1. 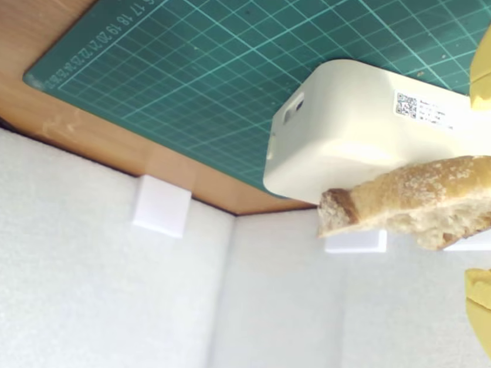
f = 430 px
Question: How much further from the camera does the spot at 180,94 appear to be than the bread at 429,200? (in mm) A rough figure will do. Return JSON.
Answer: {"estimate_mm": 111}

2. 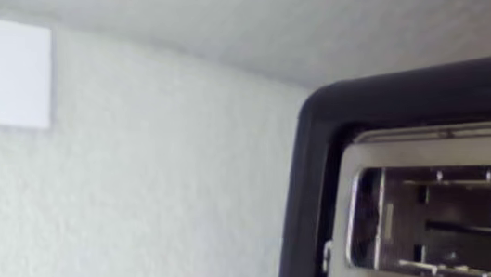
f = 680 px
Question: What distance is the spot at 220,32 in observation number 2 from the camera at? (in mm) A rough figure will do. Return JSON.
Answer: {"estimate_mm": 527}

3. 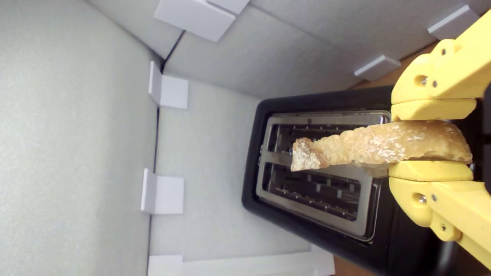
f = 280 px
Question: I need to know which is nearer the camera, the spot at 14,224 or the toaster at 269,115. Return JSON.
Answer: {"estimate": "spot at 14,224"}

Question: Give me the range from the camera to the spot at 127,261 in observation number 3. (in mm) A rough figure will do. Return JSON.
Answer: {"estimate_mm": 437}

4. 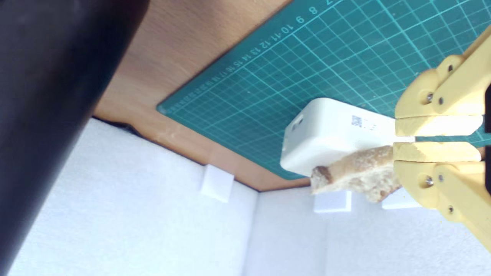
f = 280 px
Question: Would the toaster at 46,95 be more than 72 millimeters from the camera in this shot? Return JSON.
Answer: {"estimate": true}

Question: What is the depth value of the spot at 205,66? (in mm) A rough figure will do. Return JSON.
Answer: {"estimate_mm": 352}

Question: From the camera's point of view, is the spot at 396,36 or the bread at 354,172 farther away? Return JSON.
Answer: {"estimate": "bread at 354,172"}

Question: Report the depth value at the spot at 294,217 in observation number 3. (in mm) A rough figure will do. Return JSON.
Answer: {"estimate_mm": 472}

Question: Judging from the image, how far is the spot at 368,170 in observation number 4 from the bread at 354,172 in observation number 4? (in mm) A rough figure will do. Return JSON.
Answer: {"estimate_mm": 15}

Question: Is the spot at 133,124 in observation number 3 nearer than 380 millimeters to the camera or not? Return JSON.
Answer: {"estimate": false}

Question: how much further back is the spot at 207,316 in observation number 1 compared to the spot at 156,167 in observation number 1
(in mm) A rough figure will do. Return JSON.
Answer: {"estimate_mm": 89}

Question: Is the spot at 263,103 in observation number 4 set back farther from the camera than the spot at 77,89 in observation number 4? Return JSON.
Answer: {"estimate": true}

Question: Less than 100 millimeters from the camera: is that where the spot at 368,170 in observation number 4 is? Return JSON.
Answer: {"estimate": false}

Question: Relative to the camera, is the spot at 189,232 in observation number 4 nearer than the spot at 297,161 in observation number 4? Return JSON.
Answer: {"estimate": false}

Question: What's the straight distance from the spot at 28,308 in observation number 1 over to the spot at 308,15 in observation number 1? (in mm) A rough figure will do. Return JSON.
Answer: {"estimate_mm": 421}

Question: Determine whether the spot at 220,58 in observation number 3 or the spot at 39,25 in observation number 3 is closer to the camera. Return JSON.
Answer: {"estimate": "spot at 39,25 in observation number 3"}

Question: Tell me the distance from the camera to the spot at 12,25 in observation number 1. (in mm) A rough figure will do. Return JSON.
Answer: {"estimate_mm": 303}

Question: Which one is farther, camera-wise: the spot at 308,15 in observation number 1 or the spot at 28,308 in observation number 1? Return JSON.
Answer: {"estimate": "spot at 28,308 in observation number 1"}

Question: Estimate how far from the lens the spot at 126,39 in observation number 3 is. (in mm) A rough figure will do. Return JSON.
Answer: {"estimate_mm": 526}

